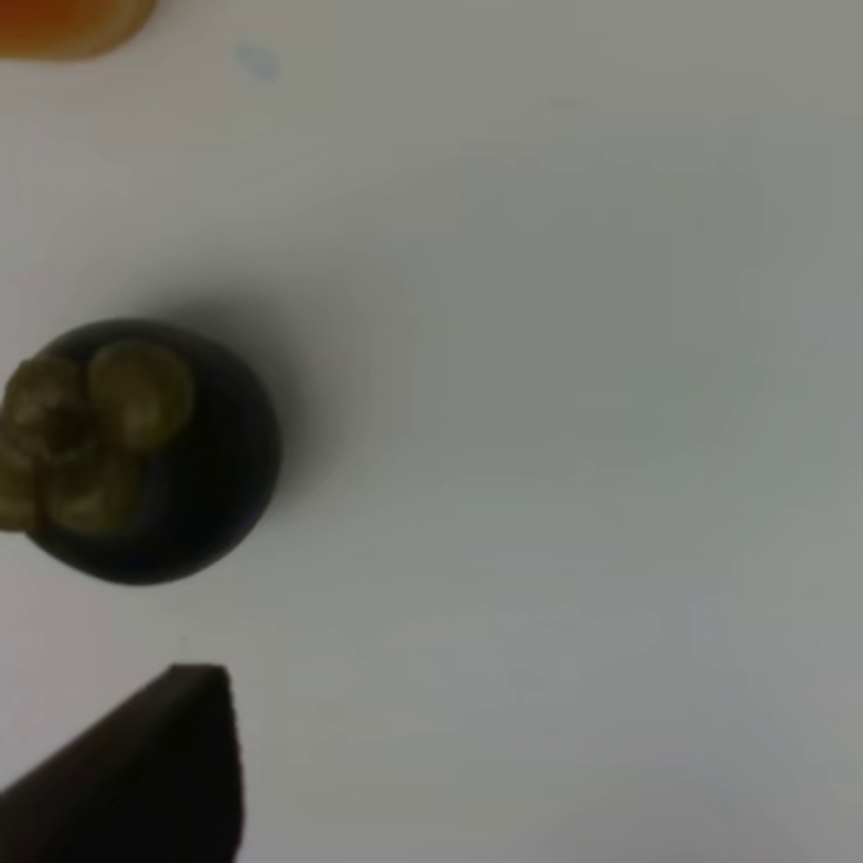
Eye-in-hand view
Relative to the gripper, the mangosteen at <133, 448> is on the left.
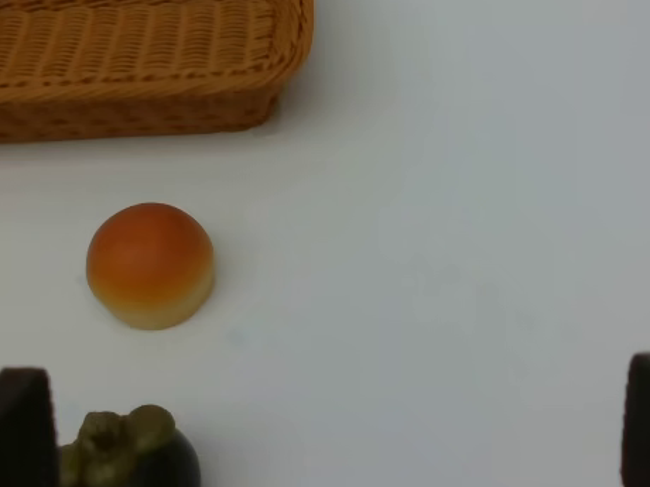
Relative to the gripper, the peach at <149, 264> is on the left.
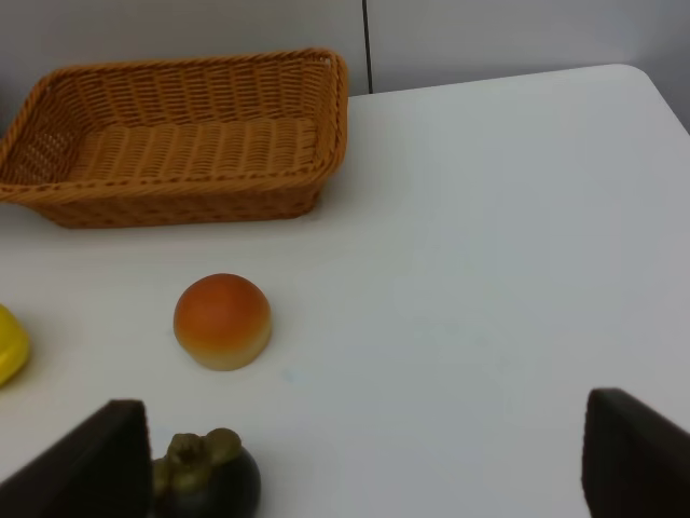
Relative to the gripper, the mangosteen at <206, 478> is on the left.
